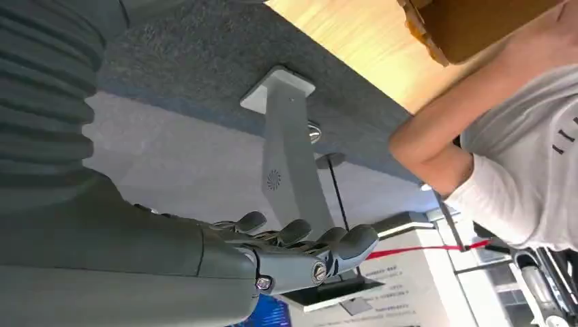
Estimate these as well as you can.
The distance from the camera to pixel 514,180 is 0.6 meters.
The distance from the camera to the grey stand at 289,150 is 1.3 meters.
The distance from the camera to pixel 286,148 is 1.3 meters.
